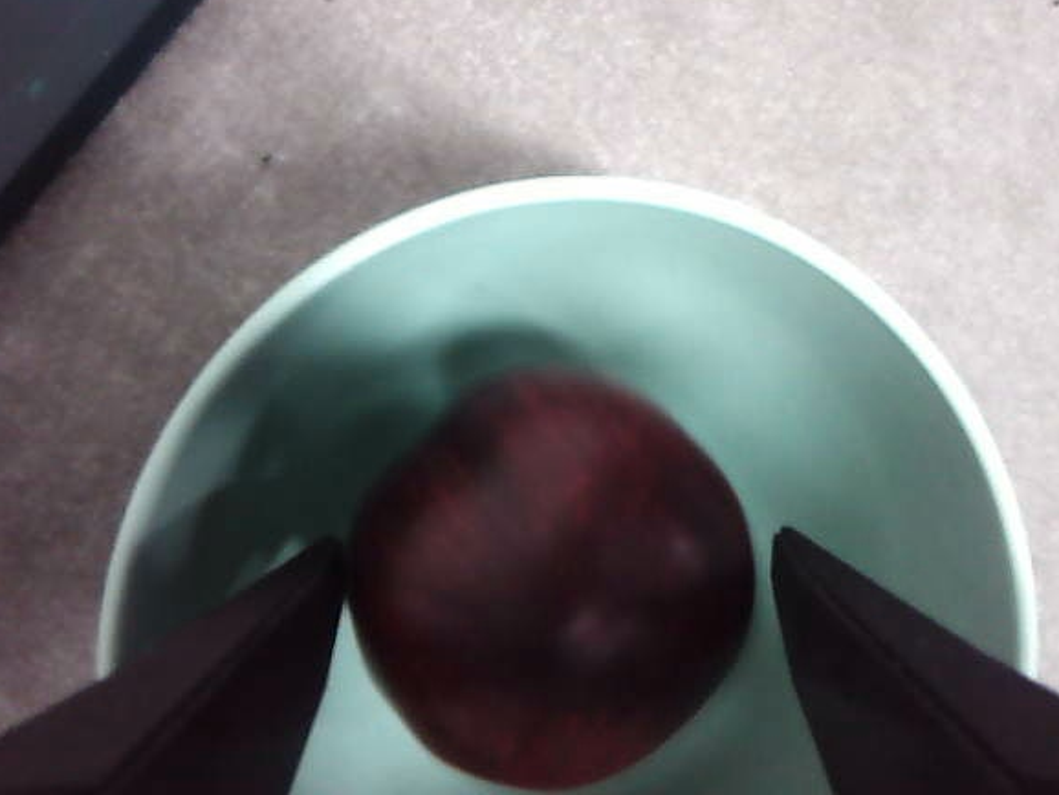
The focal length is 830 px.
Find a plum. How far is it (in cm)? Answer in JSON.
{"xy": [559, 585], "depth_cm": 9.8}
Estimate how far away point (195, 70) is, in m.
0.160
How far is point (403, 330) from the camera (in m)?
0.132
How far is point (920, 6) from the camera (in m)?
0.187
